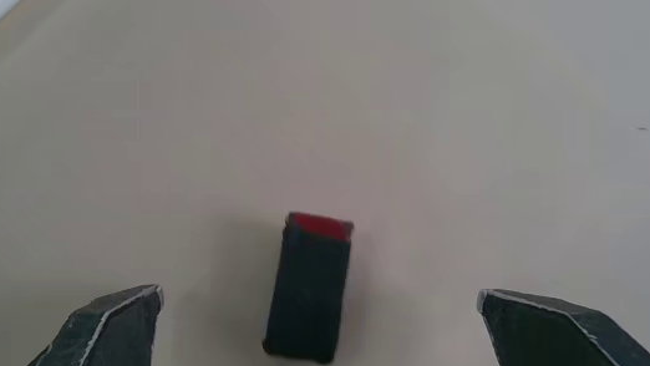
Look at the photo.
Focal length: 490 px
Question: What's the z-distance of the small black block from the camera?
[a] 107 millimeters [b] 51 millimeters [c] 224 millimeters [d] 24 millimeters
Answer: a

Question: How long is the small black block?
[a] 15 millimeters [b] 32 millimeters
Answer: b

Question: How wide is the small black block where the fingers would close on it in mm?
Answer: 15 millimeters

